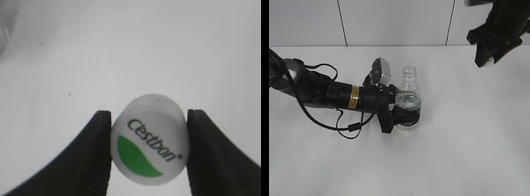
**Of the surface at 138,139 and the surface at 180,105, which sits deeper in the scene?**
surface at 180,105

**If I'm looking through this camera, how far away is the cap near 150,139 in inches?**
4.3

**How far is the cap near 150,139 located from the surface at 233,47 in inches?**
7.6

**how far behind the surface at 249,176, depth-wise, is the surface at 233,47 in inches?**
7.6

**does the surface at 208,58 exceed 7in in distance from the camera
Return a boolean.**
true

**Can you estimate how far the surface at 136,90 is from the surface at 208,58 in inches?**
3.0

